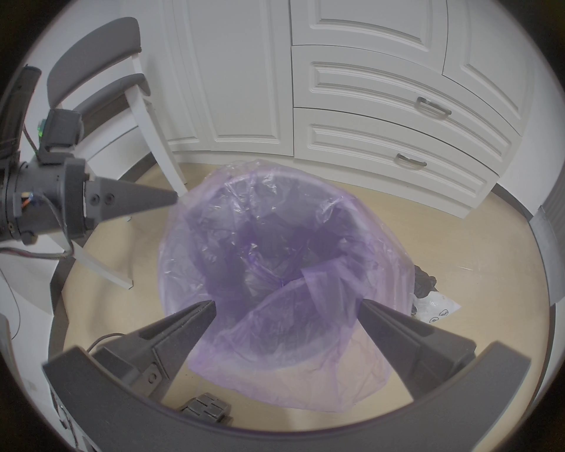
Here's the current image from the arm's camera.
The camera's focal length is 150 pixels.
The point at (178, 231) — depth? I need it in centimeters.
16.2
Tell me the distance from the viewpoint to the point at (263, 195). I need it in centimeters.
22.2
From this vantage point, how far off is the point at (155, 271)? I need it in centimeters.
37.8
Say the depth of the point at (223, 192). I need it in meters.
0.205
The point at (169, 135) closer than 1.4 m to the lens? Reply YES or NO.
YES
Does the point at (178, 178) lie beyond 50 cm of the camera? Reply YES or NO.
NO
